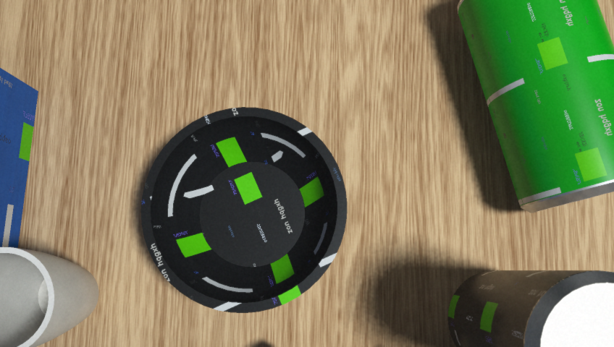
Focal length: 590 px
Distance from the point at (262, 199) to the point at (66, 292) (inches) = 4.4
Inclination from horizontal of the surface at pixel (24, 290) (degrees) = 82
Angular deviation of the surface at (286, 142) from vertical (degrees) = 28
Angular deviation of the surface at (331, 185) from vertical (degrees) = 15
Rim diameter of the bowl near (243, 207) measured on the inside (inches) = 3.7
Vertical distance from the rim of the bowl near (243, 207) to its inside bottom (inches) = 1.4
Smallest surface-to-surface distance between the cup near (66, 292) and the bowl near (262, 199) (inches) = 1.5
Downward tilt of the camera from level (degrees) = 81
